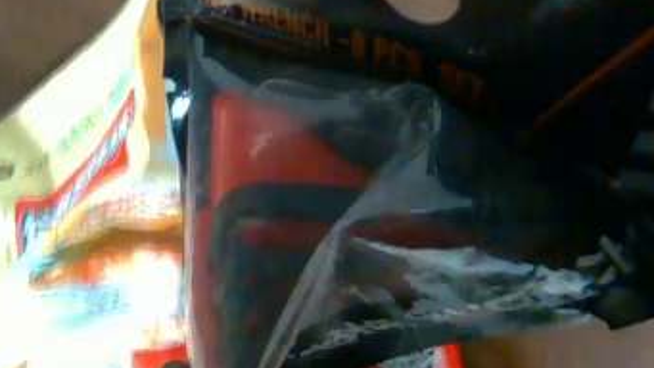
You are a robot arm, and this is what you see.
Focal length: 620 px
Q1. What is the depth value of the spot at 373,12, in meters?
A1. About 0.207 meters from the camera.

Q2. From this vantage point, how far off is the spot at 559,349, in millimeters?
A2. Roughly 200 millimeters from the viewpoint.

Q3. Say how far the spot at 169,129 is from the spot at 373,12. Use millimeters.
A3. That's roughly 76 millimeters.

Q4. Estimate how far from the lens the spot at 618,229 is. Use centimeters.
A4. It's about 19.8 centimeters away.

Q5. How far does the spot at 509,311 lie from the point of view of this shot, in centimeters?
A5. Approximately 20.1 centimeters.

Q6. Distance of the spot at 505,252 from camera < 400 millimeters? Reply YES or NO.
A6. YES

